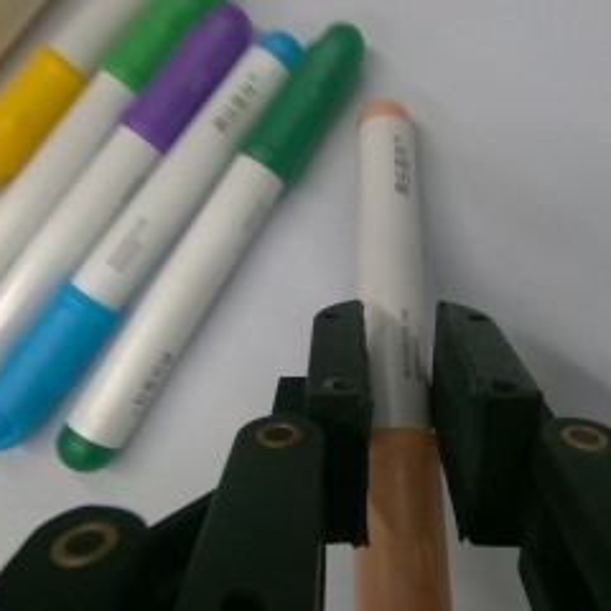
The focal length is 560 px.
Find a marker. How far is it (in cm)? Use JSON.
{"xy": [120, 393], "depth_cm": 14.2}
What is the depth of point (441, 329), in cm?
9.5
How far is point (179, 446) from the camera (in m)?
0.147
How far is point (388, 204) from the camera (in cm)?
12.6
